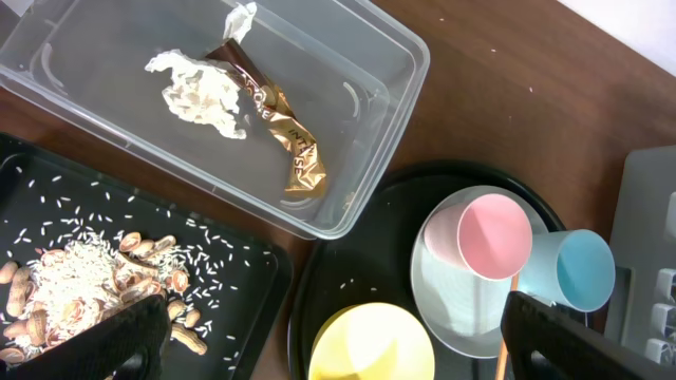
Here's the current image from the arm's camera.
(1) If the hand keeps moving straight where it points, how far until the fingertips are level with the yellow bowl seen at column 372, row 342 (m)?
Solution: 0.175 m
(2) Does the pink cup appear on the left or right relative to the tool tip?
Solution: Right
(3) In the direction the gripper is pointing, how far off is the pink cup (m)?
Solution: 0.201 m
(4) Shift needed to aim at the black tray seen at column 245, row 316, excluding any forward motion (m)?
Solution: Left 0.088 m, down 0.179 m
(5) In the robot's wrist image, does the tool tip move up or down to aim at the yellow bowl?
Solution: Down
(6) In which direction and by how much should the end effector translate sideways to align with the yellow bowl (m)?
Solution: Right 0.035 m
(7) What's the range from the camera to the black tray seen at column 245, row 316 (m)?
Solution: 0.326 m
